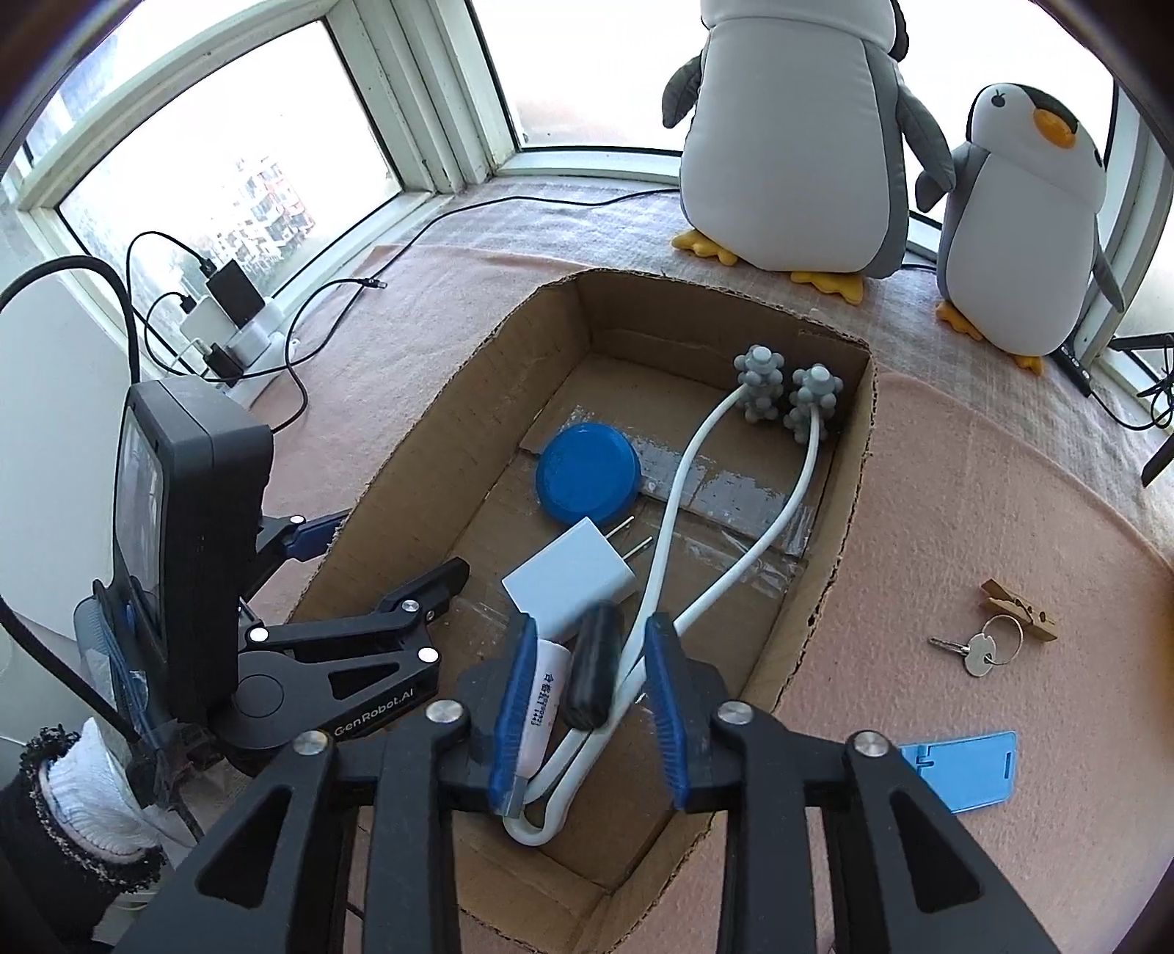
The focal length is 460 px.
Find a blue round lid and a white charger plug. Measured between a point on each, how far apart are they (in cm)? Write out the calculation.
Blue round lid: at (588, 474), depth ≈ 20.6 cm
White charger plug: at (573, 580), depth ≈ 18.0 cm
Gap in the image plane ≈ 4.5 cm
Depth gap = 20.6 − 18.0 = 2.6 cm
Total distance = √(gap in the image plane² + depth gap²) = √(4.5² + 2.6²) = 5.2 cm
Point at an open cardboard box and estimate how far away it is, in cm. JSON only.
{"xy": [844, 514], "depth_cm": 13.6}
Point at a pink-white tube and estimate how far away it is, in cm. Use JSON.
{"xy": [547, 698], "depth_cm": 15.9}
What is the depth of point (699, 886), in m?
0.135
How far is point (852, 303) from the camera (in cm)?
25.8
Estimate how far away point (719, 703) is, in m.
0.081
